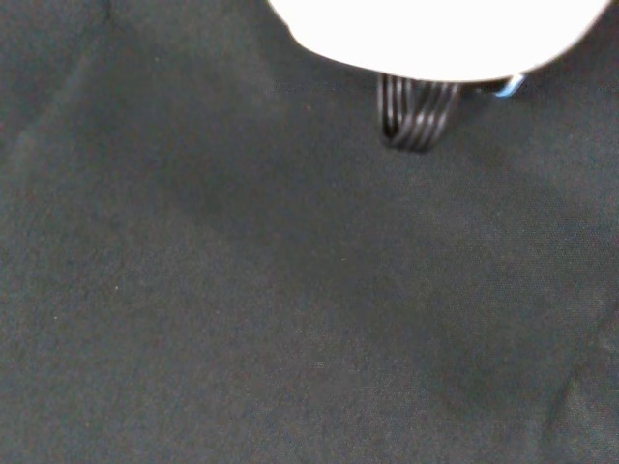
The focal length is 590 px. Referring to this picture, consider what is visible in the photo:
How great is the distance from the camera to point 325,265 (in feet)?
0.776

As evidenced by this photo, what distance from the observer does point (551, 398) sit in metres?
0.222

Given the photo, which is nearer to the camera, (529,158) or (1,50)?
(529,158)

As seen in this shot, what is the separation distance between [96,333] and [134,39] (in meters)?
0.126

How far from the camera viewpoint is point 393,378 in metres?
0.230

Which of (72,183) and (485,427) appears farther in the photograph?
(72,183)

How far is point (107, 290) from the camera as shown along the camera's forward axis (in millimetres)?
247

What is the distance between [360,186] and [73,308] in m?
0.130

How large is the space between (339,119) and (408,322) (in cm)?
8.6

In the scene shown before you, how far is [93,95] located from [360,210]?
0.125m

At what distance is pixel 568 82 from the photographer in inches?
9.03

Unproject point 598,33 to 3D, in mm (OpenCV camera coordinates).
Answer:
(110, -77, 229)

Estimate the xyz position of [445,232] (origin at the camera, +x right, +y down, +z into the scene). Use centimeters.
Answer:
(5.2, 0.0, 23.1)

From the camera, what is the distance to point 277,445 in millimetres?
233

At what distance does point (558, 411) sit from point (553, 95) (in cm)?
12.0

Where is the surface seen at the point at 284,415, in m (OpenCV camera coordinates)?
(-0.011, 0.072, 0.234)

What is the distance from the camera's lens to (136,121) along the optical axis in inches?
9.89

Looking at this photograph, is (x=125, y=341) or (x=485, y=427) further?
(x=125, y=341)

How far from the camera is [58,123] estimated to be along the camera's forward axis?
25.6cm

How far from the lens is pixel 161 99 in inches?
9.86

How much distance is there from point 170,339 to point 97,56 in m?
0.125
